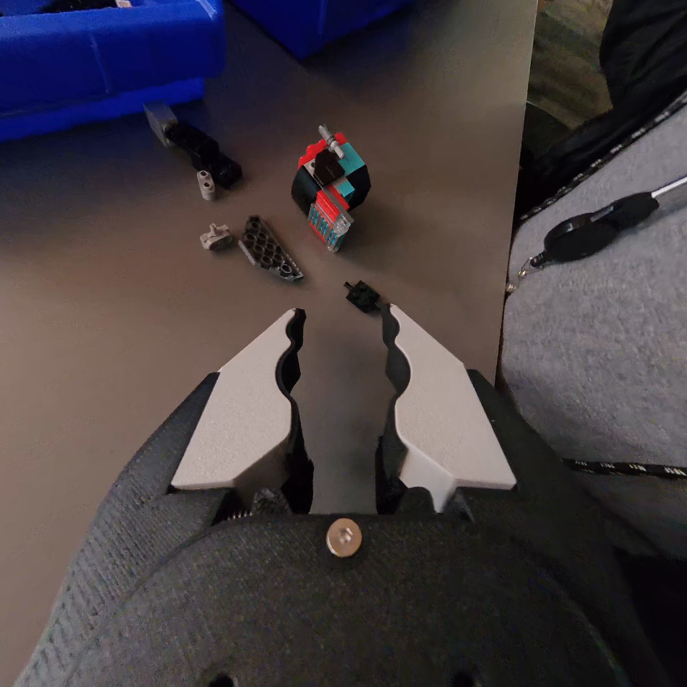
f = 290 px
**Question:** Estimate, in the real 3D scene, the distance from the desk seen at [93, 353] to point [629, 62]. Report lengths in mm. No need to be exact.
**Answer:** 433

**Question:** what is distance of the red-teal brick assembly seen at [331, 186] to the camera
Report lengths in mm. No need to be exact.
**Answer:** 159

**Question:** What's the z-distance of the desk seen at [93, 353] from the camera, in mm? No need to be exact.
**Answer:** 136

**Question:** Quick one: depth of point [629, 62], in mm? No need to be exact.
**Answer:** 235

**Question:** In this photo, does point [189, 215] lie less than 100 millimeters from the point the shot was taken from? (yes/no)
**Answer:** No

